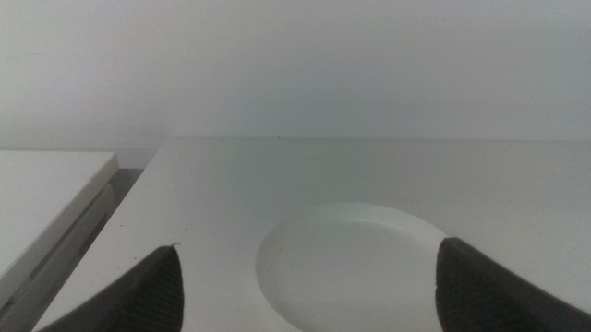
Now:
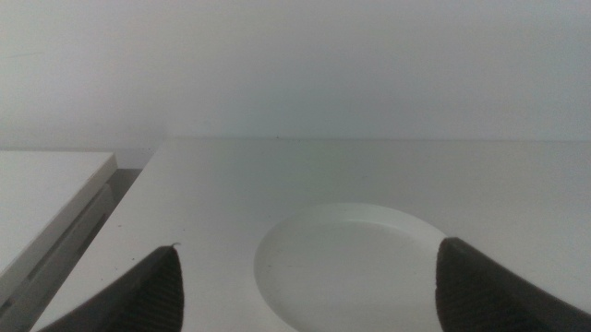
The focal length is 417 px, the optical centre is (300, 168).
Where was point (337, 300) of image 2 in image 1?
[338, 299]
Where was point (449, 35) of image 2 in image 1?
[450, 35]
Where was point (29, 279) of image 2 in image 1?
[31, 279]
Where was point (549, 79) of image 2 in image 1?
[550, 80]
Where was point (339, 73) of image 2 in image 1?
[340, 73]
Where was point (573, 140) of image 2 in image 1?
[575, 141]
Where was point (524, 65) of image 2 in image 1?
[526, 65]
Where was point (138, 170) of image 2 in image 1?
[140, 170]
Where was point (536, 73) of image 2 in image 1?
[537, 73]
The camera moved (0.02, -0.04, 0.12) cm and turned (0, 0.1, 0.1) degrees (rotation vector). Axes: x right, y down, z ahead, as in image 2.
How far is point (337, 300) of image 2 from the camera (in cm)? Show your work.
Match in image 1: (338, 299)
Lens distortion: small
With the camera's turn undone = (338, 299) rotated by (0, -0.1, -0.1) degrees = (337, 299)
Parallax in y = 299 - 300 = -1 px, too small to triangulate
Depth by eye ≈ 34.4 cm
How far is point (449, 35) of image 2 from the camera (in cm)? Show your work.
Match in image 1: (450, 35)
Lens distortion: small
With the camera's turn undone = (450, 35) rotated by (0, -0.1, -0.1) degrees = (449, 35)
Parallax in x = 449 - 449 = 0 px, too small to triangulate
Depth by eye ≈ 57.6 cm
